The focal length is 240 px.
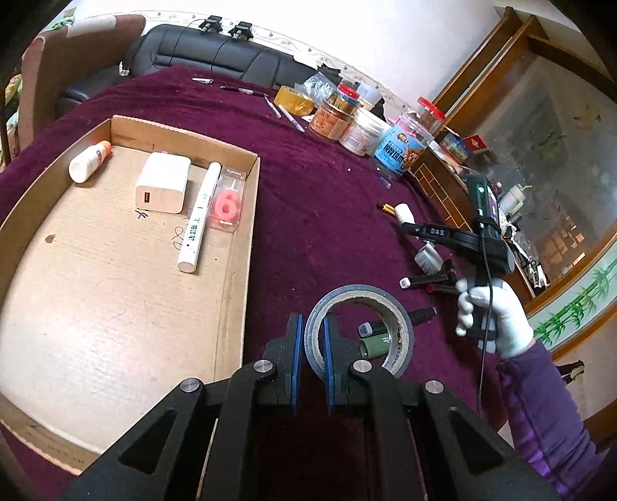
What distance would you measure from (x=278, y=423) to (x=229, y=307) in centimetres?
8.9

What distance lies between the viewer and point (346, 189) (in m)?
0.388

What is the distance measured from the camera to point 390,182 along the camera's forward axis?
53.4 centimetres

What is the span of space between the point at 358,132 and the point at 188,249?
492mm

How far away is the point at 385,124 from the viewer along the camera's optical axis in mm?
504

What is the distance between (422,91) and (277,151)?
1876mm

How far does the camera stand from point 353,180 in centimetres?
43.0

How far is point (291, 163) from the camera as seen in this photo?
348 mm

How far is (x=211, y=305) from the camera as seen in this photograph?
0.161 meters

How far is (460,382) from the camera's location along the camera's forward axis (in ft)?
0.822

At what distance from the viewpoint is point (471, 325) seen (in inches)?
9.24

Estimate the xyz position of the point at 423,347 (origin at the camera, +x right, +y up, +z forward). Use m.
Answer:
(0.140, -0.106, 0.254)

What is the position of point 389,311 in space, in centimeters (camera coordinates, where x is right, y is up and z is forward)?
(4.4, -2.8, 12.4)

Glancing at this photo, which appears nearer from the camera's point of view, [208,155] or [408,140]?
[208,155]

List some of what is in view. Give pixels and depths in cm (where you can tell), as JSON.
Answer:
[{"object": "white charger", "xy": [164, 183], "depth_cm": 16.6}, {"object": "long white pen-like tube", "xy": [199, 220], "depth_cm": 18.3}, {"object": "grey tape roll", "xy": [403, 321], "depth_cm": 12.0}, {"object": "orange cap", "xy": [106, 146]}, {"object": "cardboard tray", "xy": [247, 247], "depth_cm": 16.7}, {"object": "purple table", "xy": [316, 200], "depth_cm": 31.8}]

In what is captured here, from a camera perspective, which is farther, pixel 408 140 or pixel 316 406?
pixel 408 140

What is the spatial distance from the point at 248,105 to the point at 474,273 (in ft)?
1.727
